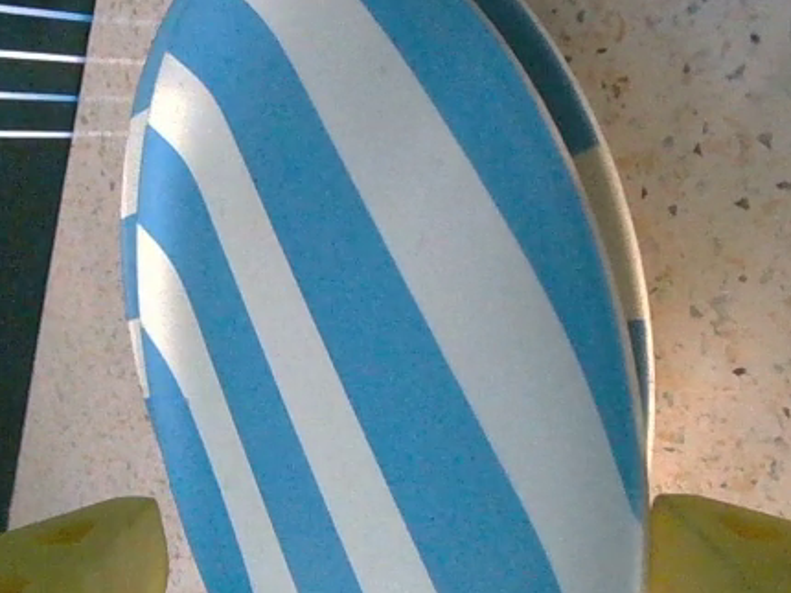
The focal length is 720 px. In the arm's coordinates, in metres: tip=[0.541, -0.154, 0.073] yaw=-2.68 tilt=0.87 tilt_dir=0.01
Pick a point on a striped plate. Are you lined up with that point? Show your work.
Striped plate: pixel (390, 295)
Spot straight below the gripper: (574, 454)
Offset right in the image ≈ -0.049 m
Offset up in the image ≈ 0.021 m
Image right, in the arm's axes = (cos(yaw), sin(yaw)) = (cos(-2.68), sin(-2.68)) = (-0.895, -0.445)
Image up, in the arm's axes = (-sin(yaw), cos(yaw)) = (0.445, -0.895)
Move = offset right * image right + offset up * image up = -0.049 * (-0.895, -0.445) + 0.021 * (0.445, -0.895) = (0.053, 0.003) m
New position = tip + move = (0.541, -0.154) + (0.053, 0.003) = (0.594, -0.151) m
Length of the move = sqrt(0.053^2 + 0.003^2) = 0.053 m
Lined up (within 0.02 m)? 0.053 >= 0.02, so no
